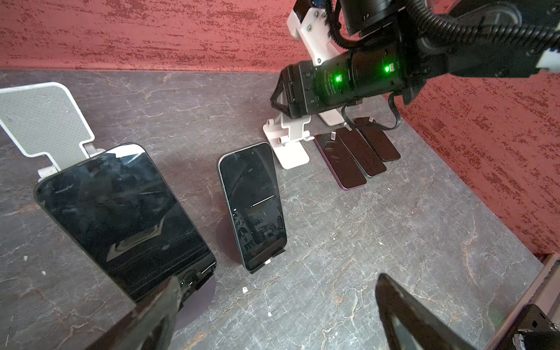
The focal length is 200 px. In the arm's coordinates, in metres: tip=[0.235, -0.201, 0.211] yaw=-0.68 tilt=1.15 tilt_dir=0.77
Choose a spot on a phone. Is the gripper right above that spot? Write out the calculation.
Phone: at (253, 206)
Going straight down, the gripper lands at: (237, 317)
Error right in the image ≈ -0.001 m
Error up in the image ≈ 0.098 m
Image right, in the arm's axes = (cos(yaw), sin(yaw)) = (cos(-0.68), sin(-0.68)) = (0.778, -0.629)
Image up, in the arm's axes = (-sin(yaw), cos(yaw)) = (0.629, 0.778)
Move = error right × image right + error up × image up = -0.001 × (0.778, -0.629) + 0.098 × (0.629, 0.778) = (0.061, 0.077) m
New position = tip + move = (0.235, -0.201) + (0.061, 0.077) = (0.296, -0.124) m
Length of the move = √(0.061² + 0.077²) = 0.098 m
Lined up (within 0.02 m)? 0.098 ≥ 0.02, so no
